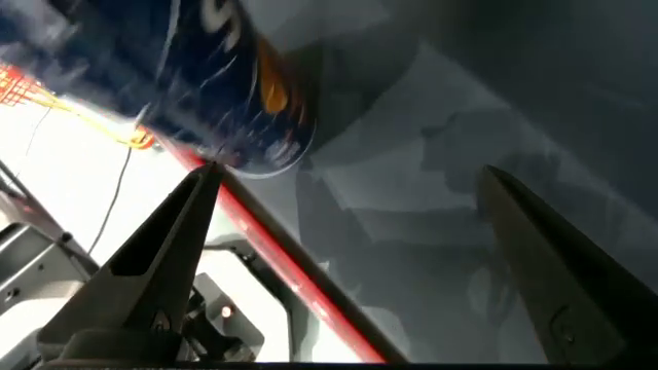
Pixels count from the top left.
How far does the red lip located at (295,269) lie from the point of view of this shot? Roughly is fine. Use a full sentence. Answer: The camera depth at the red lip located at (295,269) is 20cm.
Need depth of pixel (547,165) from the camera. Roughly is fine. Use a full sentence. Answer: The distance from the camera to pixel (547,165) comes out to 20cm.
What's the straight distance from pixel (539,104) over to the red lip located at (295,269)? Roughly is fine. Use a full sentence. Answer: The 3D distance between pixel (539,104) and the red lip located at (295,269) comes to 18cm.
